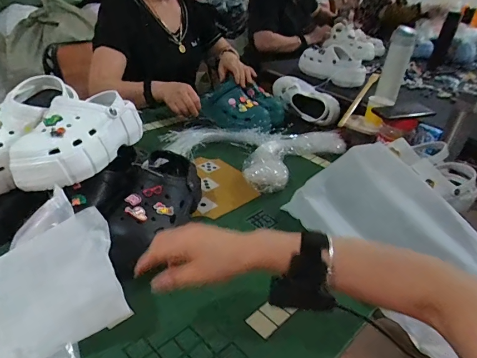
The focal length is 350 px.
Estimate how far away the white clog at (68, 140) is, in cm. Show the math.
Edges: (18, 188), (127, 100)
Real size ≈ 24.8 cm
Apparent size = sqrt((127 - 18)^2 + (188 - 100)^2) = 140 px
Depth = focal length * real size / apparent size = 350 * 24.8 / 140 = 62.0 cm
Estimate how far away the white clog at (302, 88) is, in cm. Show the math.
Edges: (273, 84), (338, 119)
Real size ≈ 28.7 cm
Apparent size = sqrt((338 - 273)^2 + (119 - 84)^2) = 74 px
Depth = focal length * real size / apparent size = 350 * 28.7 / 74 = 135.7 cm
